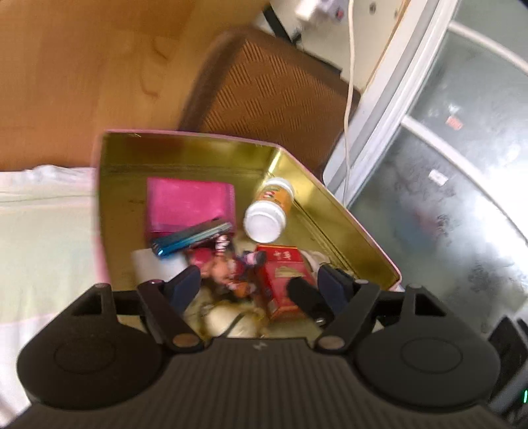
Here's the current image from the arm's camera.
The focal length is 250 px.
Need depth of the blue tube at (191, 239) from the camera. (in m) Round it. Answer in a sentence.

The camera is separated from the blue tube at (191, 239) by 0.22 metres.

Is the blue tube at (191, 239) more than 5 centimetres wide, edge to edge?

No

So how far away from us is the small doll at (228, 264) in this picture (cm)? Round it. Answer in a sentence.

The distance between the lens and the small doll at (228, 264) is 22 centimetres.

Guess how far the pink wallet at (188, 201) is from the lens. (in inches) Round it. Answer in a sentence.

Looking through the camera, the pink wallet at (188, 201) is about 10 inches away.

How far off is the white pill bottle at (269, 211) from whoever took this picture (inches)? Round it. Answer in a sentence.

In this image, the depth of the white pill bottle at (269, 211) is roughly 11 inches.

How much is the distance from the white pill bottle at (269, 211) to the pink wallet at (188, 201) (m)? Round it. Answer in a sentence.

The actual distance between the white pill bottle at (269, 211) and the pink wallet at (188, 201) is close to 0.10 metres.

